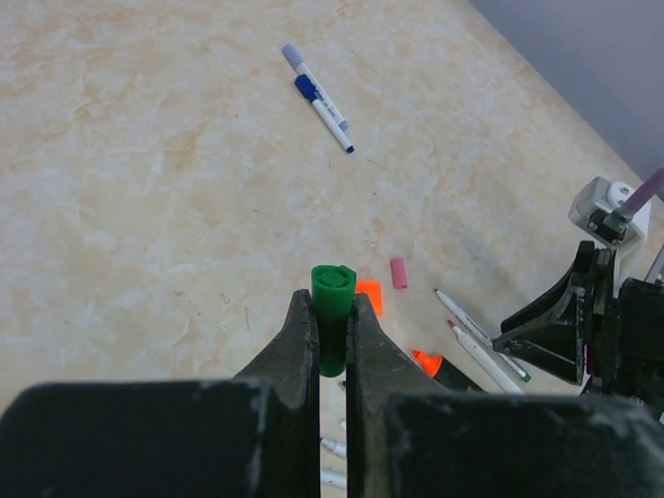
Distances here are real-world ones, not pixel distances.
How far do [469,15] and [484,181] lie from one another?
12.22 inches

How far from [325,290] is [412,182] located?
0.402 m

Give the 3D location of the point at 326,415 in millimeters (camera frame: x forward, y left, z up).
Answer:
(83, 1, -32)

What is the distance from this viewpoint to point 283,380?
0.259ft

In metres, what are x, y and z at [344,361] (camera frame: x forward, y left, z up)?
(0.089, -0.003, -0.023)

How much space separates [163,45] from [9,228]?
0.241m

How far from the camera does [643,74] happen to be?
2.060 feet

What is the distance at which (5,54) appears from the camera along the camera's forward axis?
0.396 meters

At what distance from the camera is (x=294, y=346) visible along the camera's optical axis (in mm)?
97

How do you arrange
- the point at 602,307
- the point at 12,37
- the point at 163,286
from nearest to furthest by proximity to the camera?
the point at 602,307
the point at 163,286
the point at 12,37

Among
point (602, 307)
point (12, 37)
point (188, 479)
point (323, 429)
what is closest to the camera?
point (188, 479)

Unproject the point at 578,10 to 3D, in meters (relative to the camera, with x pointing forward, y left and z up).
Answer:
(0.635, -0.362, 0.350)

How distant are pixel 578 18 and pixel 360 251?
522mm

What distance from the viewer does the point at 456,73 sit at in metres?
0.603

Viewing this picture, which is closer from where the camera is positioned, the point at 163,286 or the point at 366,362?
the point at 366,362

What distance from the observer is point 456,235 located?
1.608ft

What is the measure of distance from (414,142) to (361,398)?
1.609 ft

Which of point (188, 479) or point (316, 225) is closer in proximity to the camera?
point (188, 479)

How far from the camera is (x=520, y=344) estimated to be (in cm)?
38.9

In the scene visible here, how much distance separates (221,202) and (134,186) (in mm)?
77

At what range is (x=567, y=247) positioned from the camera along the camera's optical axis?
54.3 cm

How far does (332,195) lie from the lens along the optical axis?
1.493 feet
